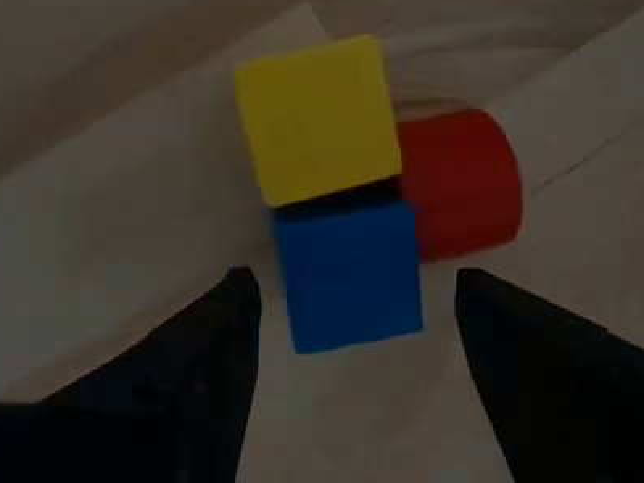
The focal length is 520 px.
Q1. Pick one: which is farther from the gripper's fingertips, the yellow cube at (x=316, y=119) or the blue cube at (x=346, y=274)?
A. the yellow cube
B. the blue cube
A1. A

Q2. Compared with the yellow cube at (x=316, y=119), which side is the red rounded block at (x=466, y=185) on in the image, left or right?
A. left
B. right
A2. B

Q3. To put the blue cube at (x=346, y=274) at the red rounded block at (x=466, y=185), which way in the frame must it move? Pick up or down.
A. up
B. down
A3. A

